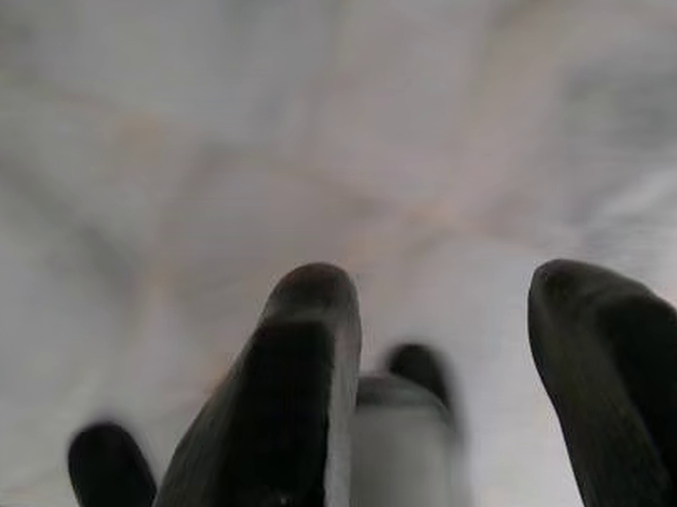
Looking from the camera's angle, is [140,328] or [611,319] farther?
[140,328]

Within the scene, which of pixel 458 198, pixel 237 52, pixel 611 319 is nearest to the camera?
pixel 611 319

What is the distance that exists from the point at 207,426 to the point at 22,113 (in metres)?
0.84

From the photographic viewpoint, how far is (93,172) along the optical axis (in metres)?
0.77

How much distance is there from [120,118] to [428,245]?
0.39m

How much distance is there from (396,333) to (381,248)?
8.3 centimetres

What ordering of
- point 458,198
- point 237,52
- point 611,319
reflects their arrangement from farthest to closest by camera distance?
point 237,52, point 458,198, point 611,319

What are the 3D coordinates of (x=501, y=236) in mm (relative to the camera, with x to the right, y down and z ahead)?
(156, -15, 627)

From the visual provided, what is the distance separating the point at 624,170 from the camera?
0.61 meters

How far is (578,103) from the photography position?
63.3cm

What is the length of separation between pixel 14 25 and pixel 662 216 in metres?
0.77

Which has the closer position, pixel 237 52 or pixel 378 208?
pixel 378 208

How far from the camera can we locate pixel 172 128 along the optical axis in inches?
29.79

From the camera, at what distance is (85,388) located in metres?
0.71

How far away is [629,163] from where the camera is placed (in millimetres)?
610

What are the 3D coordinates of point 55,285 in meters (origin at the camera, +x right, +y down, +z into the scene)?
(-0.310, 0.035, 0.757)

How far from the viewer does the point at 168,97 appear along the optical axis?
765mm

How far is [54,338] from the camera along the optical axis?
2.437 feet

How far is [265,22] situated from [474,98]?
259 millimetres

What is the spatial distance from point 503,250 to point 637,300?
1.851 ft

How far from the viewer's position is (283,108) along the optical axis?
718 millimetres

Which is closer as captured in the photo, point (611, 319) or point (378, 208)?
point (611, 319)

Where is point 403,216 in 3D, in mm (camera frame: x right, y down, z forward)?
(65, -35, 650)
